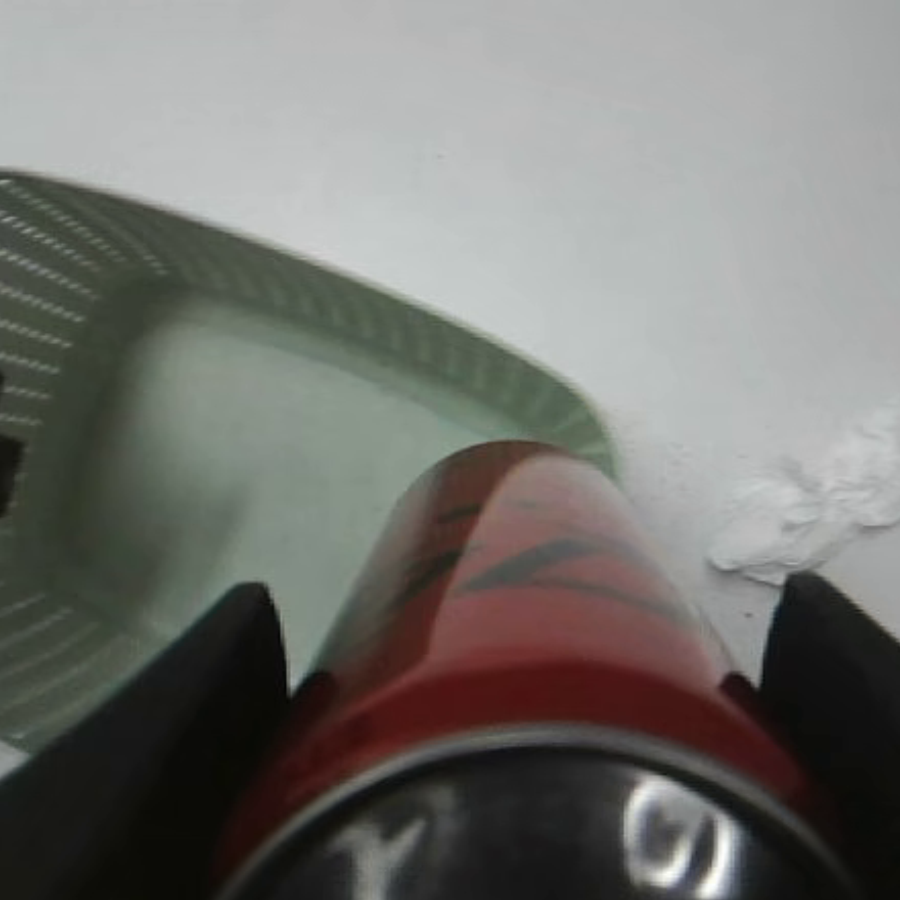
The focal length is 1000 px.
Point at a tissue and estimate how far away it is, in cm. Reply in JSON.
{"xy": [884, 471], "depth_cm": 38.3}
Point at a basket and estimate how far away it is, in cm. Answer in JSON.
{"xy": [223, 408], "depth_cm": 39.6}
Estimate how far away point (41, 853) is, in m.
0.068
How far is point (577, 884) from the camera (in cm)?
7.0
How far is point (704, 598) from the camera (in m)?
0.397
